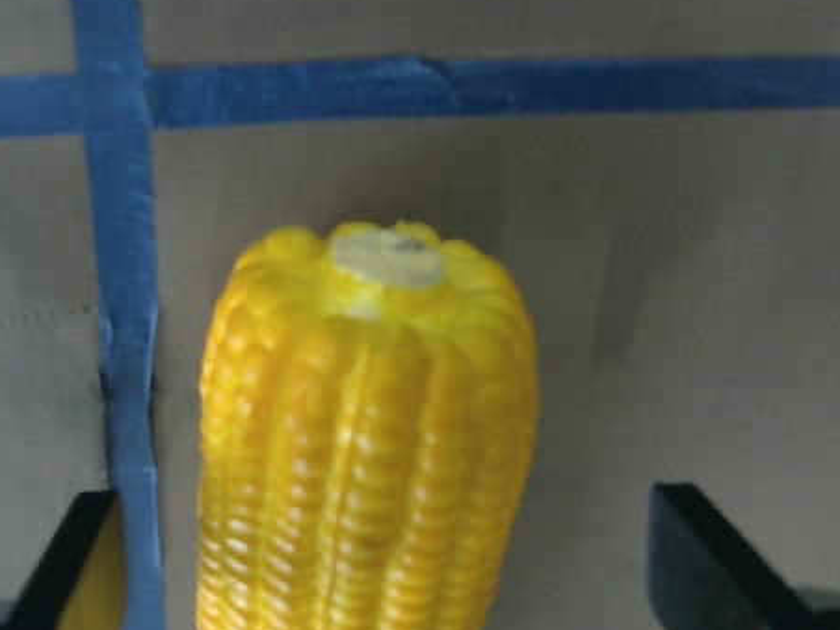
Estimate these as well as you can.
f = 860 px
(1) Relative to the gripper, how far over to the left or right is the corn located at (370, 380)?
Solution: 0.5 centimeters to the left
(2) How far above or below the gripper's pointing line does the corn located at (370, 380) sit in the in-hand camera?
(a) 3.8 centimeters down
(b) 3.8 centimeters up
Solution: b
